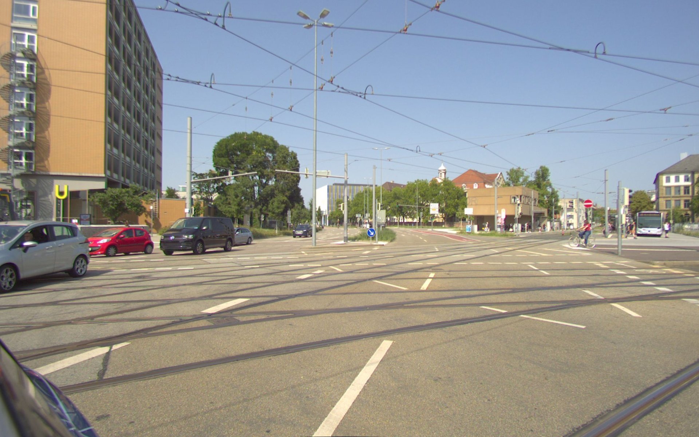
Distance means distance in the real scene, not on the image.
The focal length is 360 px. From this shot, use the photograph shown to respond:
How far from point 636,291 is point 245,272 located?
9853 mm

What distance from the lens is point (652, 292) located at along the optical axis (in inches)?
299

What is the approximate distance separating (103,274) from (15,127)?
53697 mm

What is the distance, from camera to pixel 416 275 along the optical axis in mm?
10192

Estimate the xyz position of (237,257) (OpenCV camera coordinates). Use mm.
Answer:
(-4731, 1743, 16100)

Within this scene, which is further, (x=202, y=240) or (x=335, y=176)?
(x=335, y=176)

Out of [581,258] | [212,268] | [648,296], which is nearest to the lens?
[648,296]

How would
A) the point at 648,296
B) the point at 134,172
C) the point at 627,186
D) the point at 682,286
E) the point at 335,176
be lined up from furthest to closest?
the point at 134,172 → the point at 335,176 → the point at 627,186 → the point at 682,286 → the point at 648,296

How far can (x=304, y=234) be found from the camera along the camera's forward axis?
44923 millimetres

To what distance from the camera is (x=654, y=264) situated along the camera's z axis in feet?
43.0

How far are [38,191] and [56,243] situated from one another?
48.0m

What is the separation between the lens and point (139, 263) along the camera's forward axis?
1392cm

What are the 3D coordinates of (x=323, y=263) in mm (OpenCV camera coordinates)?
(-750, 1658, 13451)

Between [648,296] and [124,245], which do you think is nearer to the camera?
[648,296]

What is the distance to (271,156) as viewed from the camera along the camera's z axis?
77671mm

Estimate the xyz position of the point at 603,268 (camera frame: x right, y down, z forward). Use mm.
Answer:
(8366, 1592, 11712)

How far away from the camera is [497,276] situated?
994 centimetres

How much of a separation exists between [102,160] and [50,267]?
4630 cm

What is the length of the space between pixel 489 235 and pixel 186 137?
110ft

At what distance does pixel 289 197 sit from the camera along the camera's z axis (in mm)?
75659

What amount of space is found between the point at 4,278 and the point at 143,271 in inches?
142

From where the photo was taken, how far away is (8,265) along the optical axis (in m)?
8.10

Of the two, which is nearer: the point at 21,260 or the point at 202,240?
the point at 21,260
